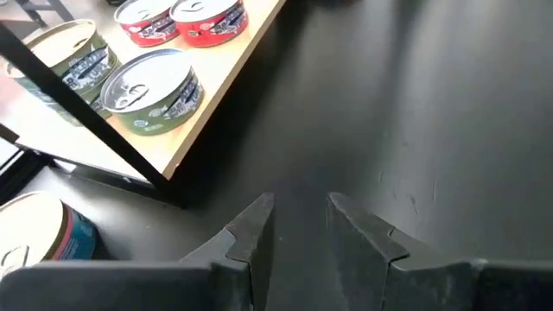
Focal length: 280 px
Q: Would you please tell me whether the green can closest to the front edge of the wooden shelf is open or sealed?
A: The green can is sealed, with its lid still in place.
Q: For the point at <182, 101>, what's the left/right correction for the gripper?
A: left: 9.5 cm
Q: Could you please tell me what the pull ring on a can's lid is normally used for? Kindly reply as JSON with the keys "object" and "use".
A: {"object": "pull ring", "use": "opening the can by lifting and peeling back its lid"}
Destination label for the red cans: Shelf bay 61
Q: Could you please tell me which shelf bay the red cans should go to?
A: Shelf bay 61
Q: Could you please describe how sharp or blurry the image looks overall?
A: Slightly soft and grainy
